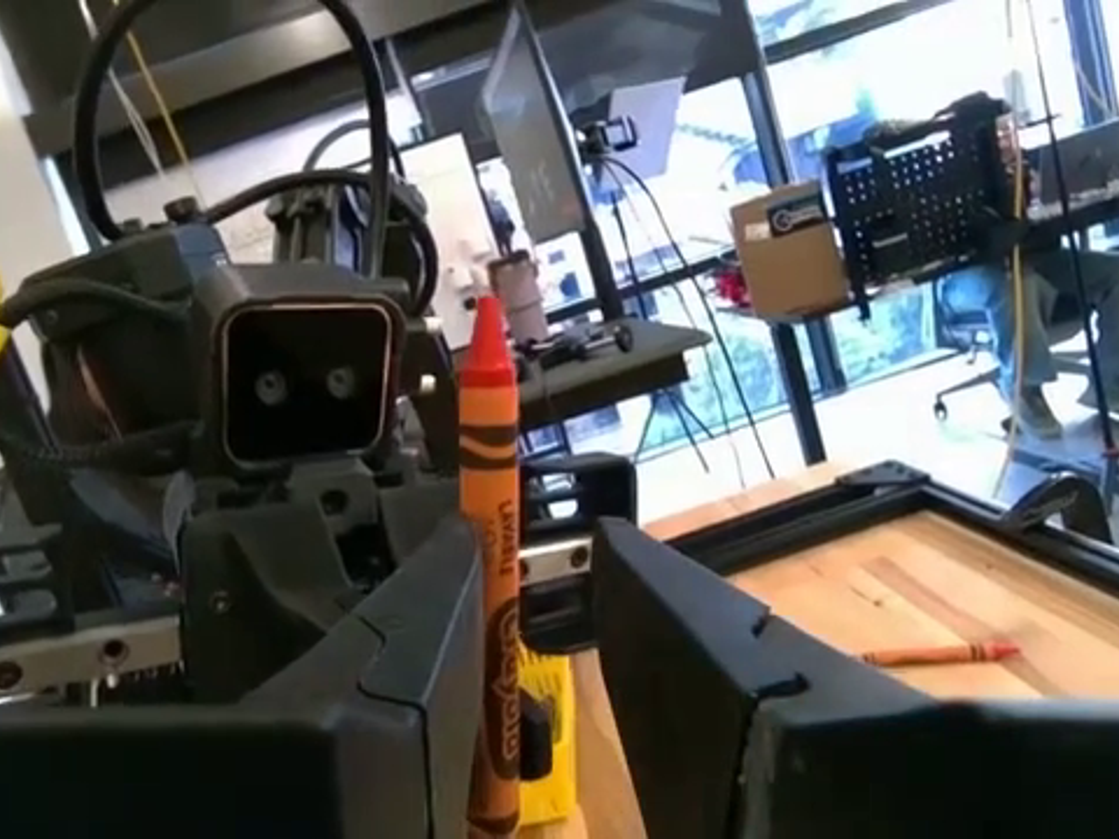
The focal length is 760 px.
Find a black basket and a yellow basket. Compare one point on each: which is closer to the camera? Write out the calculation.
Black basket: pixel (917, 182), depth ~ 210.7 cm
Yellow basket: pixel (544, 802), depth ~ 44.3 cm
Compare the depths: 44.3 < 210.7
Closer to the camera: yellow basket
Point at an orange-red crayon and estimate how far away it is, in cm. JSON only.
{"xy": [963, 653], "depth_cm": 46.7}
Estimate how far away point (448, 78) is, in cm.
317.2
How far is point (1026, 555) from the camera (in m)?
0.55
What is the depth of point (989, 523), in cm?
58.8
